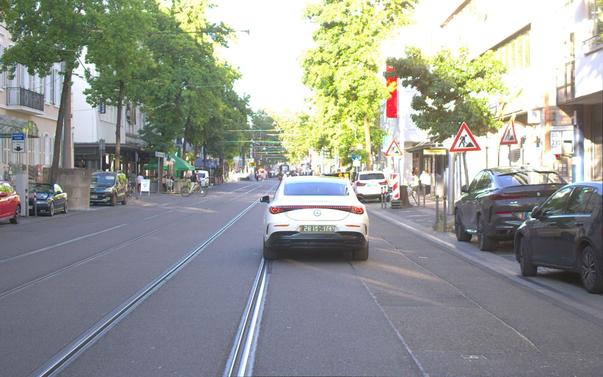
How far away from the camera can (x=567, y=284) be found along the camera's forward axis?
15405 millimetres

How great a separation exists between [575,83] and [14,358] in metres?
28.8

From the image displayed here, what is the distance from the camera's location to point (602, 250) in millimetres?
13829

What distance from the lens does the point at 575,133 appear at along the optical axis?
117 feet

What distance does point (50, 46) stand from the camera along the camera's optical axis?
43.7m

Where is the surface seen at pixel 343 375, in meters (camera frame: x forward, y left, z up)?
(8.02, -0.33, -1.41)

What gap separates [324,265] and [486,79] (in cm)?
1285

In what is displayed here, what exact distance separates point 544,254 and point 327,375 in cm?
864

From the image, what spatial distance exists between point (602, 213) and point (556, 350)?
4.99 m

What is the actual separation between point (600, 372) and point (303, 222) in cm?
943

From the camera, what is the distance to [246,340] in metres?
9.73

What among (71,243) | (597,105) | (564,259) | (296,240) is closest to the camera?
(564,259)

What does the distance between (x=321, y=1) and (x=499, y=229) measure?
151 feet

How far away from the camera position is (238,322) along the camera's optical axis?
35.5 ft

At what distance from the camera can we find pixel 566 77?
35992 millimetres

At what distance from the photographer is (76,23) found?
1723 inches

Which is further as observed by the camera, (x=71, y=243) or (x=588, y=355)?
(x=71, y=243)

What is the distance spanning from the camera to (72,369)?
8207 millimetres

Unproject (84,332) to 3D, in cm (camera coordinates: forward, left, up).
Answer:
(1011, 202, -138)

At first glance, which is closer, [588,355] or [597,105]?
[588,355]

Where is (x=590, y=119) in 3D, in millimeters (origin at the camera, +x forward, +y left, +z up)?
(35484, -9592, 2136)

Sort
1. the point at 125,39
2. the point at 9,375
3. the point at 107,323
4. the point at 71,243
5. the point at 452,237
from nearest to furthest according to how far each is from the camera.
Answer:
the point at 9,375, the point at 107,323, the point at 71,243, the point at 452,237, the point at 125,39

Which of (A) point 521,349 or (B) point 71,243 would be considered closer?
(A) point 521,349
